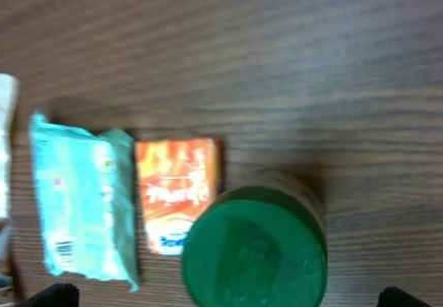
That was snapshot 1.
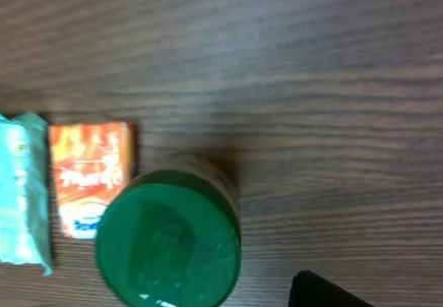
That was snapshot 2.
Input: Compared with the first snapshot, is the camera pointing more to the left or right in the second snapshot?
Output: Right
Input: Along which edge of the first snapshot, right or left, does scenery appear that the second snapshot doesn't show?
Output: Left
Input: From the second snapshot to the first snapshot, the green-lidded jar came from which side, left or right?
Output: Left
